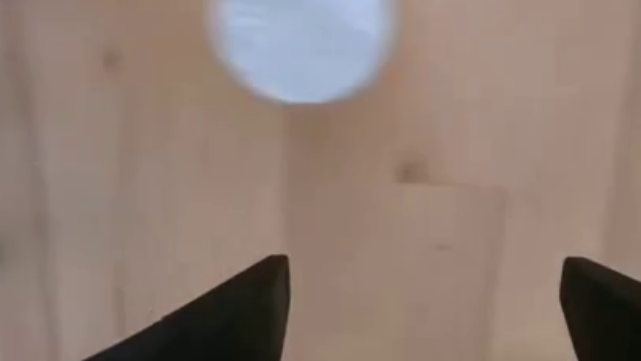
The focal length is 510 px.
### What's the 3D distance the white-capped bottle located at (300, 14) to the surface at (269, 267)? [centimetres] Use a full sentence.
The segment joining the white-capped bottle located at (300, 14) and the surface at (269, 267) has a length of 6.5 centimeters.

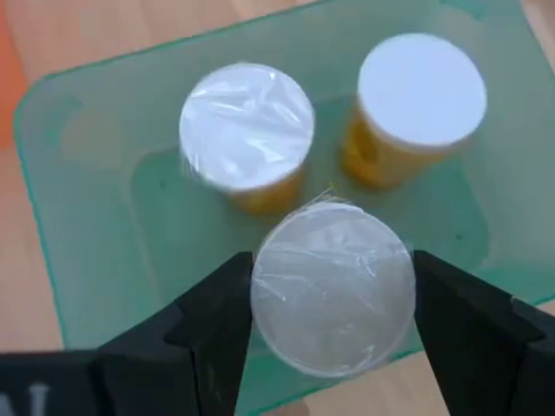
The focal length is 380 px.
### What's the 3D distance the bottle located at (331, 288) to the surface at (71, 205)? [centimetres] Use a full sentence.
The segment joining the bottle located at (331, 288) and the surface at (71, 205) has a length of 15.1 centimeters.

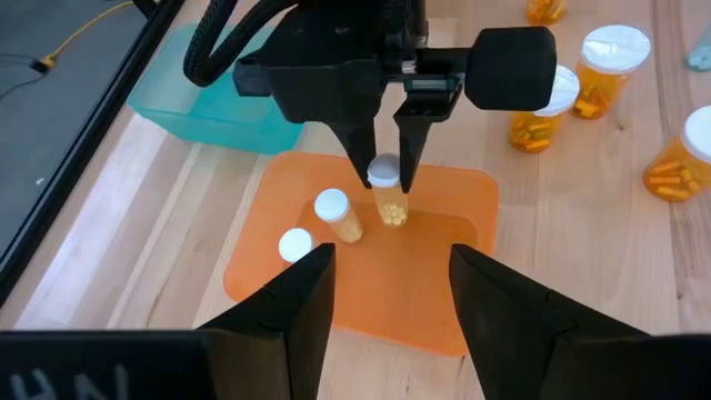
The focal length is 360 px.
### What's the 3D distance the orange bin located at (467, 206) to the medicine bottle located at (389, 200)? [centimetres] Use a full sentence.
The segment joining the orange bin located at (467, 206) and the medicine bottle located at (389, 200) has a length of 7.7 centimeters.

